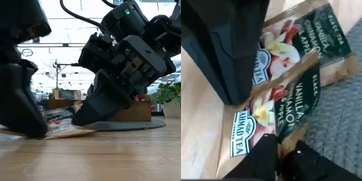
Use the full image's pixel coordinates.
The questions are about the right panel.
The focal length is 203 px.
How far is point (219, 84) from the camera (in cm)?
13.0
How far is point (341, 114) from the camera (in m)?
0.107
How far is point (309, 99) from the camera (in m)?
0.111
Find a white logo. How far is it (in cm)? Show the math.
Pixel: (244, 116)
Edges: (238, 155), (247, 110)
Apparent size = √((247 - 238)² + (155 - 110)²) = 46 px
Physical size ≈ 2.9 cm
Distance from the camera = focal length · physical size / apparent size = 203 · 2.9 / 46 = 12.8 cm
